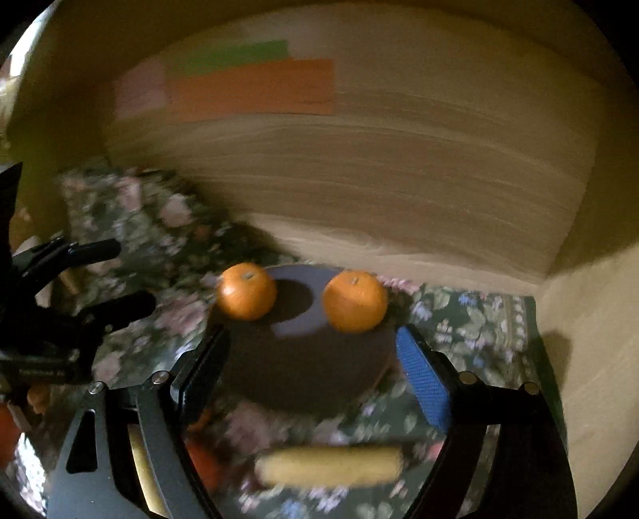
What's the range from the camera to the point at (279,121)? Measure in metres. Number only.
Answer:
0.236
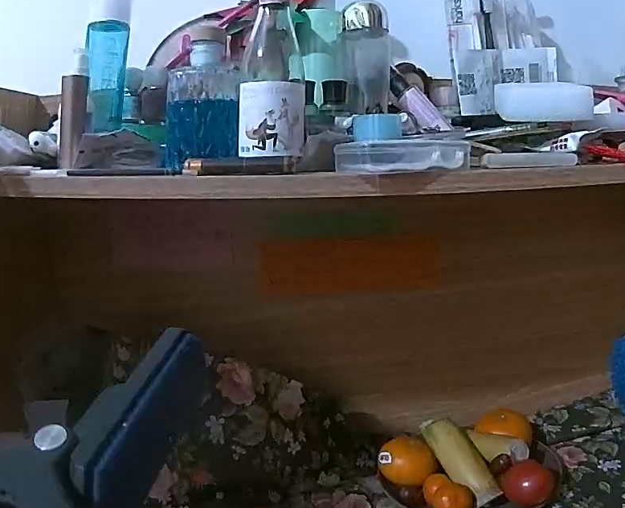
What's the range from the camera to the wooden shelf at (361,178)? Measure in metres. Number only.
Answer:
0.323
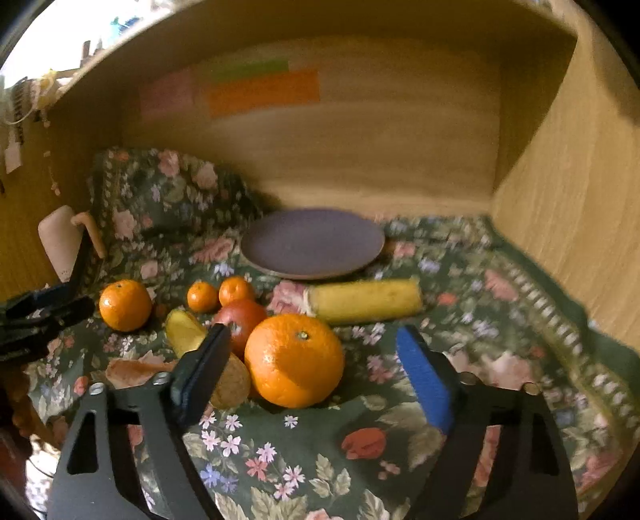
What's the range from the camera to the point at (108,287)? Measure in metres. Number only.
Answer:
0.201
